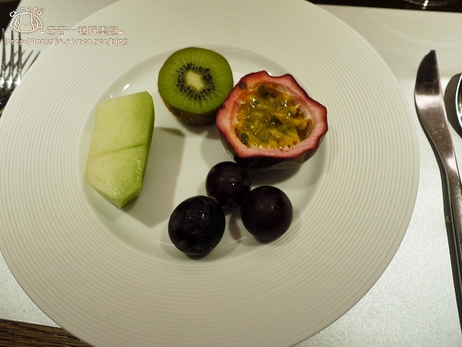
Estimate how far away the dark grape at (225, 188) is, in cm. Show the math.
Edges: (228, 161), (228, 209)
True span ≈ 2.9 cm
Span in pixels = 209 − 161 = 48 px
Focal length ≈ 370 px
Distance = focal length × true span / span in pixels = 370 × 2.9 / 48 = 22.4 cm
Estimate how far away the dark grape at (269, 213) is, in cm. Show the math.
Edges: (266, 185), (266, 241)
True span ≈ 3.3 cm
Span in pixels = 241 − 185 = 56 px
Distance = focal length × true span / span in pixels = 370 × 3.3 / 56 = 21.8 cm
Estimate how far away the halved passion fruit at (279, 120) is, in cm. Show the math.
Edges: (215, 120), (327, 120)
True span ≈ 7.2 cm
Span in pixels = 327 − 215 = 112 px
Distance = focal length × true span / span in pixels = 370 × 7.2 / 112 = 23.8 cm
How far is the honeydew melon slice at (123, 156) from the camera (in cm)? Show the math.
Edges: (139, 92), (119, 208)
True span ≈ 7.4 cm
Span in pixels = √((139 − 119)² + (208 − 92)²) = 118 px
Distance = focal length × true span / span in pixels = 370 × 7.4 / 118 = 23.2 cm
